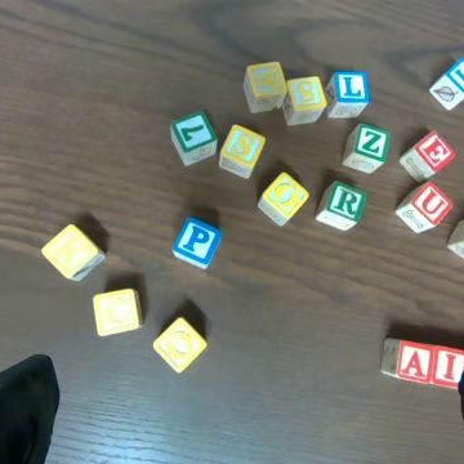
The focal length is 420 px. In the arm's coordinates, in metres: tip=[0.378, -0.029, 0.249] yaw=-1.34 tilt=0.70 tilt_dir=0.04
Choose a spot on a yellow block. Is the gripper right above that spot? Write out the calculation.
Yellow block: pixel (179, 346)
Going straight down, the gripper lands at: (205, 343)
Gap right in the image ≈ -0.019 m
Gap up in the image ≈ -0.002 m
Image right, in the arm's axes = (cos(yaw), sin(yaw)) = (cos(-1.34), sin(-1.34)) = (0.229, -0.973)
Image up, in the arm's axes = (-sin(yaw), cos(yaw)) = (0.973, 0.229)
Move = gap right × image right + gap up × image up = -0.019 × (0.229, -0.973) + (-0.002) × (0.973, 0.229) = (-0.006, 0.018) m
Target = tip + move = (0.378, -0.029) + (-0.006, 0.018) = (0.372, -0.011) m
Length of the move = √((-0.006)² + 0.018²) = 0.019 m
Lined up (within 0.02 m)? 0.019 < 0.02, so yes
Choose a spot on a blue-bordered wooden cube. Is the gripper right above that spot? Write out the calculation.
Blue-bordered wooden cube: pixel (199, 237)
Going straight down, the gripper lands at: (205, 343)
Gap right in the image ≈ -0.008 m
Gap up in the image ≈ 0.081 m
Image right, in the arm's axes = (cos(yaw), sin(yaw)) = (cos(-1.34), sin(-1.34)) = (0.229, -0.973)
Image up, in the arm's axes = (-sin(yaw), cos(yaw)) = (0.973, 0.229)
Move = gap right × image right + gap up × image up = -0.008 × (0.229, -0.973) + 0.081 × (0.973, 0.229) = (0.077, 0.026) m
Target = tip + move = (0.378, -0.029) + (0.077, 0.026) = (0.455, -0.003) m
Length of the move = √(0.077² + 0.026²) = 0.081 m
Lined up (within 0.02 m)? 0.081 ≥ 0.02, so no
